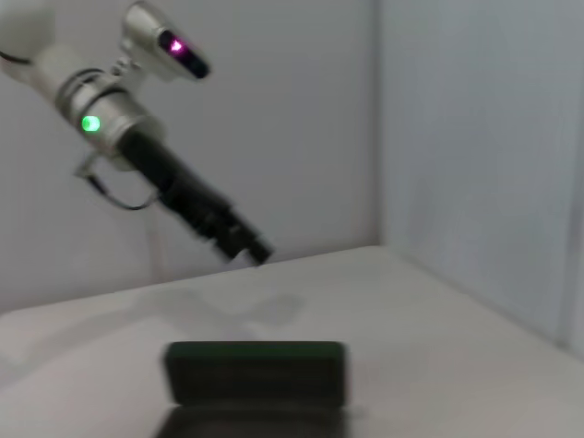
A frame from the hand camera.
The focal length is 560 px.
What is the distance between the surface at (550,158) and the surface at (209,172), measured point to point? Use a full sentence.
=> The straight-line distance between the surface at (550,158) and the surface at (209,172) is 47.9 centimetres.
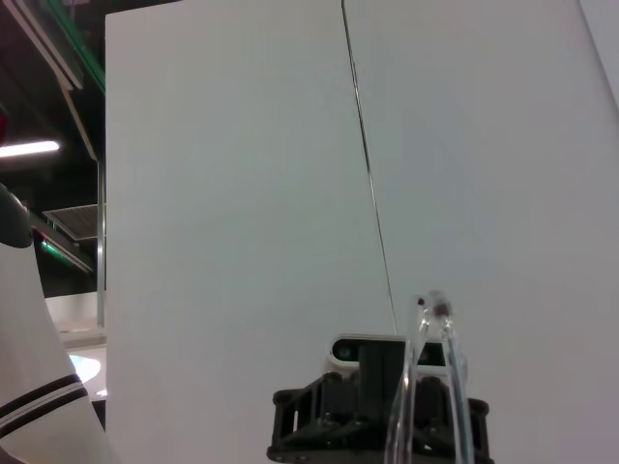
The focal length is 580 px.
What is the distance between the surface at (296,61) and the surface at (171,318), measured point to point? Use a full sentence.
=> The straight-line distance between the surface at (296,61) and the surface at (171,318) is 44.4 centimetres.
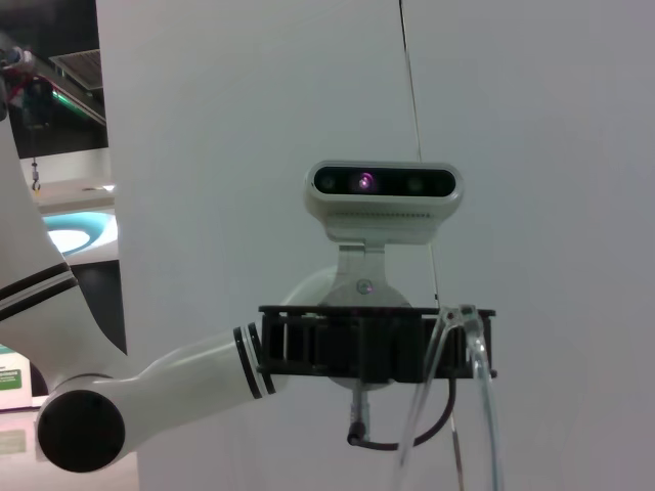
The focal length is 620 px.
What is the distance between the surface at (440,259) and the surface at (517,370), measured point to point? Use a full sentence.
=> The straight-line distance between the surface at (440,259) and the surface at (517,370) is 16.1 centimetres.
